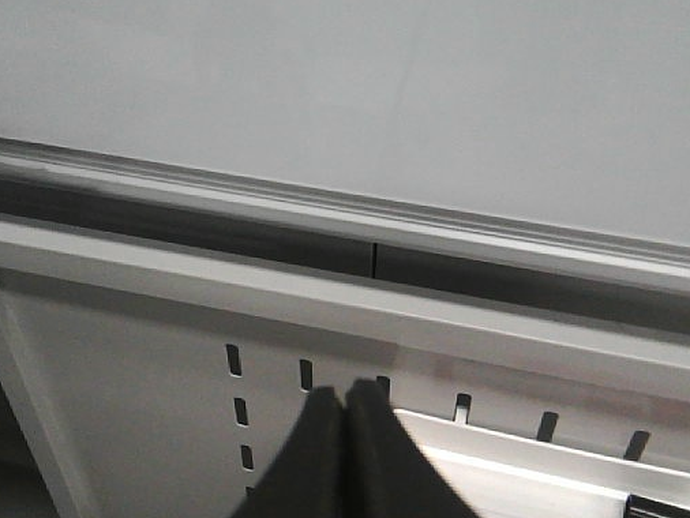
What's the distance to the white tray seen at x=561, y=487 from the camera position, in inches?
~13.1 in
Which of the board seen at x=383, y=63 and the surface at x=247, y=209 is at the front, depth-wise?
The board seen at x=383, y=63
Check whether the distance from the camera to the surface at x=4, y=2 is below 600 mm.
Yes
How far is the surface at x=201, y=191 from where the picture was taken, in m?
~0.283 m
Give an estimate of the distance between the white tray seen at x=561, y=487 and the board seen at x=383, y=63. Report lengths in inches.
~8.9 in
